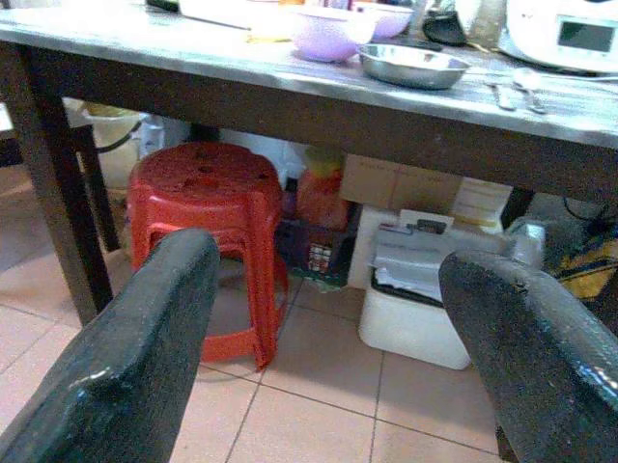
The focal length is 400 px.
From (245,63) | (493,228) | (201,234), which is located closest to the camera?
(201,234)

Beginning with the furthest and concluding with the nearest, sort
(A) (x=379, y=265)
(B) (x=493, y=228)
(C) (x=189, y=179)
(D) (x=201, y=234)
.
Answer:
(B) (x=493, y=228), (A) (x=379, y=265), (C) (x=189, y=179), (D) (x=201, y=234)

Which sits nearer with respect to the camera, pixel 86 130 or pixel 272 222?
pixel 272 222

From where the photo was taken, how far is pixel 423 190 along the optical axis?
40.74 inches

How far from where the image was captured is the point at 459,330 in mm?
97

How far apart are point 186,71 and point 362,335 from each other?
78.5 centimetres

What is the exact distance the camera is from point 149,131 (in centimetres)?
109.2

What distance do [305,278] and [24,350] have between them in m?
0.760

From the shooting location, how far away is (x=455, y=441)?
34.21 inches

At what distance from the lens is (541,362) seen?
6.6 centimetres

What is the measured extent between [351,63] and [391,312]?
0.598 meters

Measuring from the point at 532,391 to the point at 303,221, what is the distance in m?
1.119

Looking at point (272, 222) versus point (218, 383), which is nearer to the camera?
point (272, 222)

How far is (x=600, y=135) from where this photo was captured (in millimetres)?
431

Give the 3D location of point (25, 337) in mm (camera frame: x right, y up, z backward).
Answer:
(-717, -268, -975)

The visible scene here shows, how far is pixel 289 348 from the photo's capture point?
3.378 ft

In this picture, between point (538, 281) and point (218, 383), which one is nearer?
point (538, 281)

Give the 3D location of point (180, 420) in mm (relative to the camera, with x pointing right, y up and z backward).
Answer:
(-27, -39, -79)

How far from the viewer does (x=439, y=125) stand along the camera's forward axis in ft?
1.630

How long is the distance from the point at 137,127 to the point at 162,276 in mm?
1216

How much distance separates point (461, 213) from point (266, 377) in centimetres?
67.3

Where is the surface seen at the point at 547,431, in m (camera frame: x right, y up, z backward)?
(0.039, -0.033, -0.064)

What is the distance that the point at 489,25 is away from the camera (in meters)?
0.953
